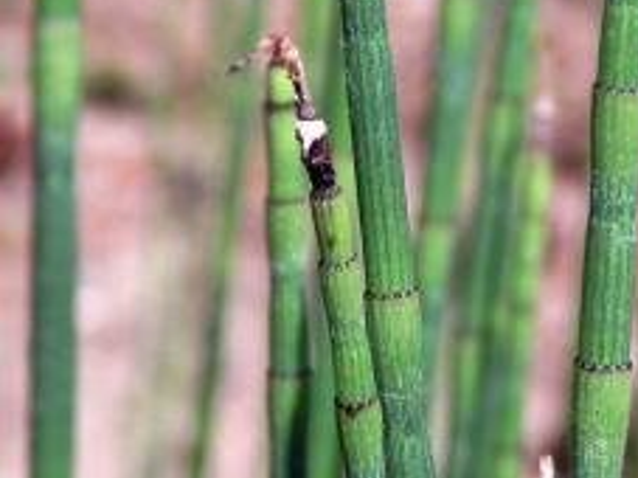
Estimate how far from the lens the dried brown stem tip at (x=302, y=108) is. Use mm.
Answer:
The camera is 523 mm from the dried brown stem tip at (x=302, y=108).
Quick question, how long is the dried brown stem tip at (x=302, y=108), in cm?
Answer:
It comes to about 2.2 cm.
